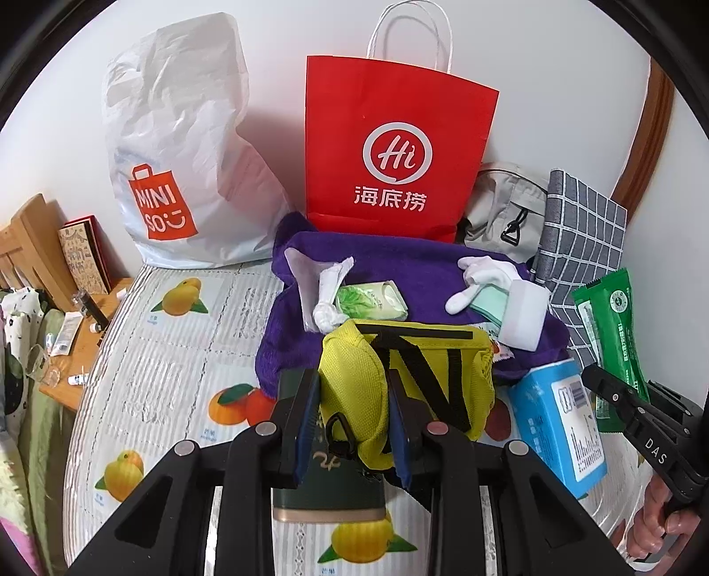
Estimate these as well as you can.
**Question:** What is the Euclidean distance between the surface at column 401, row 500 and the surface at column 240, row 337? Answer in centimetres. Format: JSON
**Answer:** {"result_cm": 24}

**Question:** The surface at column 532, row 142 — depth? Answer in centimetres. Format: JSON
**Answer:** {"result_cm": 35}

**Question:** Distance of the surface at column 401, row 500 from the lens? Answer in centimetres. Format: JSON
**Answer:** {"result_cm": 20}

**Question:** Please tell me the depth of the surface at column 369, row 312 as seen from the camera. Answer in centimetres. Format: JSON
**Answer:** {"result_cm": 30}

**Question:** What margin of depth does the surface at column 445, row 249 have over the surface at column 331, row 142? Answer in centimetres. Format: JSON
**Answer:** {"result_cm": 10}

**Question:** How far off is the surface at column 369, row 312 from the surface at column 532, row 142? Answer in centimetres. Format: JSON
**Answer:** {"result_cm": 45}

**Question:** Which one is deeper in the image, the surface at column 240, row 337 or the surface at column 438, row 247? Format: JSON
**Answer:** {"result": "surface at column 438, row 247"}

